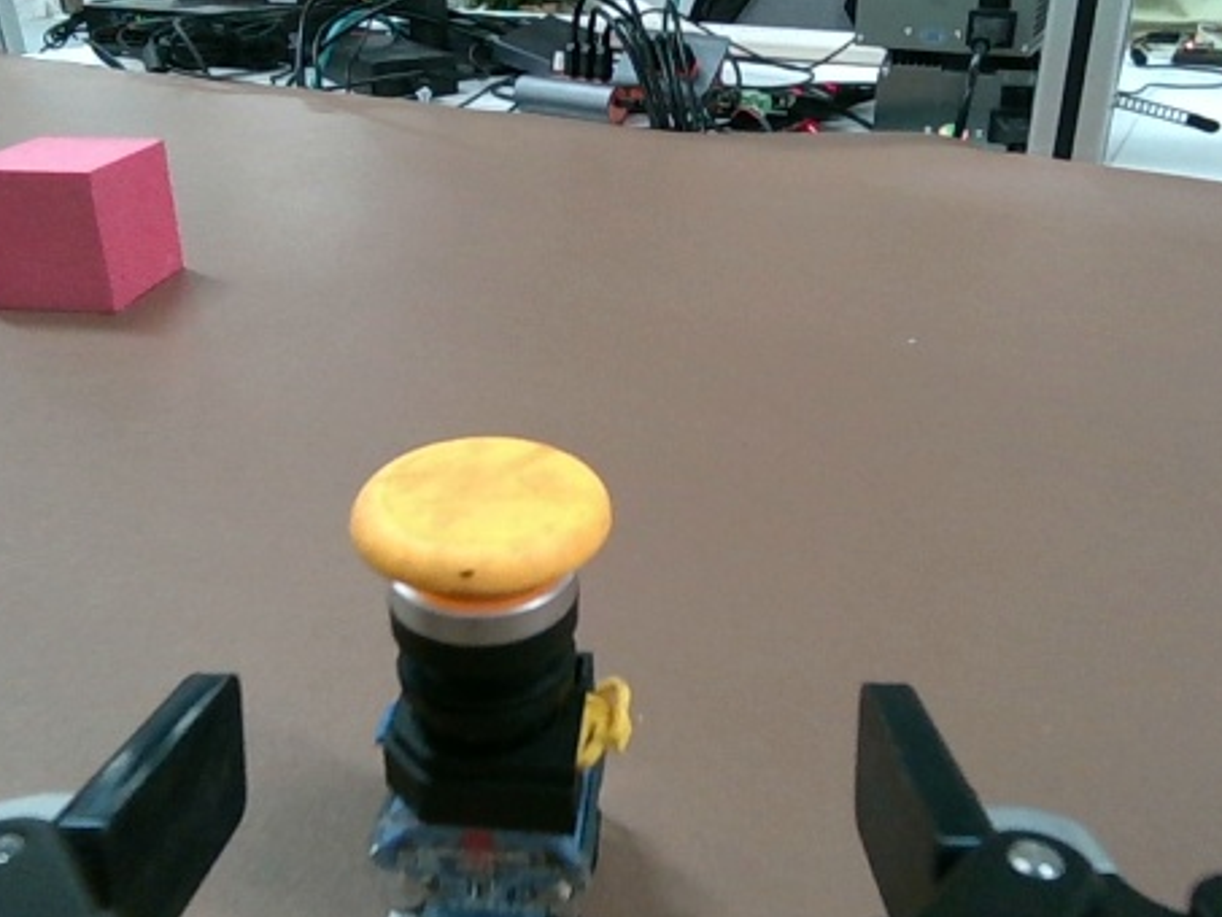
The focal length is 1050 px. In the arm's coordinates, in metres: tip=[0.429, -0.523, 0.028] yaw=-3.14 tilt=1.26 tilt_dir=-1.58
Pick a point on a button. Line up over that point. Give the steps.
Button: at (481, 686)
Going straight down, the gripper lands at: (552, 741)
Error right in the image ≈ -0.009 m
Error up in the image ≈ -0.008 m (as if seen from straight overhead; perspective puts the point's pixel above the landing spot)
Image right, in the arm's axes = (cos(yaw), sin(yaw)) = (cos(-3.14), sin(-3.14)) = (-1.000, -0.002)
Image up, in the arm's axes = (-sin(yaw), cos(yaw)) = (0.002, -1.000)
Move = error right · image right + error up · image up = -0.009 · (-1.000, -0.002) + (-0.008) · (0.002, -1.000) = (0.009, 0.008) m
Target = tip + move = (0.429, -0.523) + (0.009, 0.008) = (0.438, -0.515) m
Distance to move = √(0.009² + 0.008²) = 0.012 m
Lined up before moving (within 0.02 m)? 0.012 < 0.02, so yes
